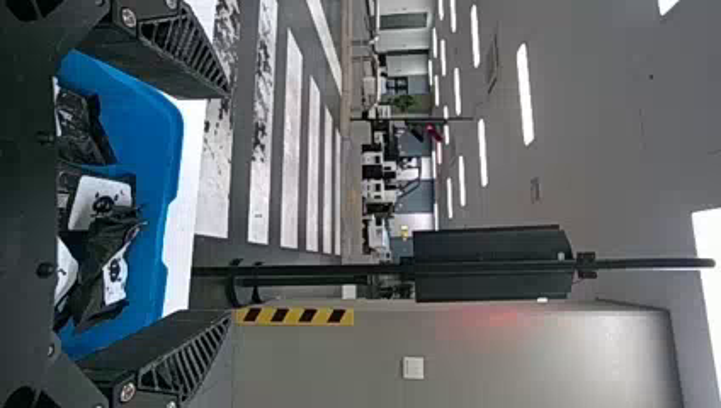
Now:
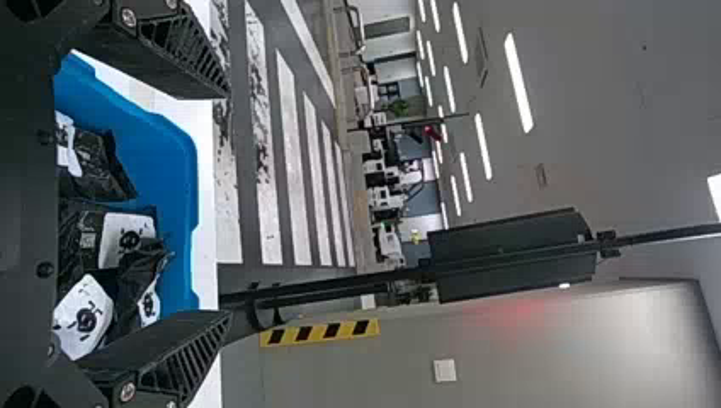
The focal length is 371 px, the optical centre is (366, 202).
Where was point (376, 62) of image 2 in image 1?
[388, 54]
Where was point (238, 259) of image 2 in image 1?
[223, 233]
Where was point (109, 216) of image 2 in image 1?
[85, 179]
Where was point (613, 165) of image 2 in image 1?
[605, 188]
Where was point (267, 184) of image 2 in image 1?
[262, 163]
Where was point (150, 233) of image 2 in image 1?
[126, 200]
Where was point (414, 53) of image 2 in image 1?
[427, 50]
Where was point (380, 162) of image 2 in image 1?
[378, 155]
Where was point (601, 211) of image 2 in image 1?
[588, 232]
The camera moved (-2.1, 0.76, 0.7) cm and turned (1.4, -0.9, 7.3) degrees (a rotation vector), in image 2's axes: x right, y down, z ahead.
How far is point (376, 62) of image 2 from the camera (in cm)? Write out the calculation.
Match in image 1: (388, 54)
Lens distortion: small
Without the rotation = (388, 54) rotated by (-1.4, 0.9, -7.3) degrees = (375, 62)
Parallax in x = 375 - 376 = -1 px, too small to triangulate
Estimated depth ≈ 792.9 cm
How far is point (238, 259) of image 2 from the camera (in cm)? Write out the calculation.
Match in image 1: (223, 233)
Lens distortion: small
Without the rotation = (223, 233) rotated by (-1.4, 0.9, -7.3) degrees = (235, 259)
Parallax in x = 235 - 238 = -3 px, too small to triangulate
Estimated depth ≈ 233.5 cm
